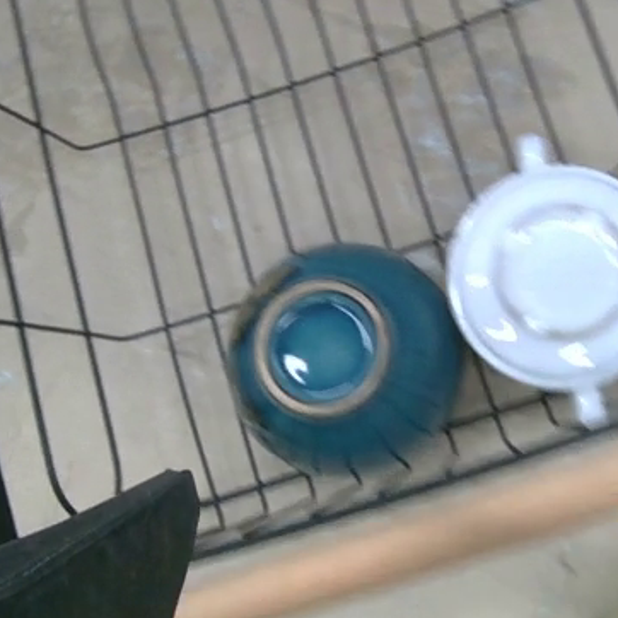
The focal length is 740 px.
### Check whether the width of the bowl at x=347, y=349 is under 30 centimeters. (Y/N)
Y

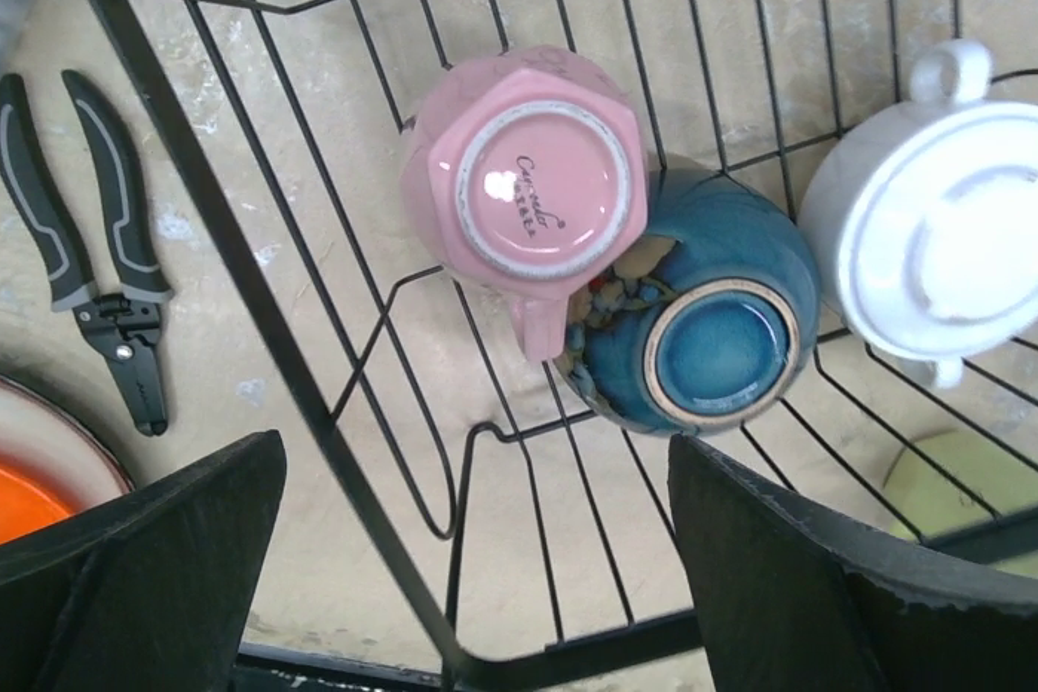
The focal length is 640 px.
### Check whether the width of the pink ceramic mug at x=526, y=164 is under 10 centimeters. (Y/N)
Y

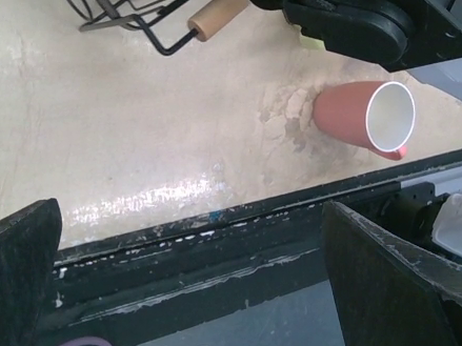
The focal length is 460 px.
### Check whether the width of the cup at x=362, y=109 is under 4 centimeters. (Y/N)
N

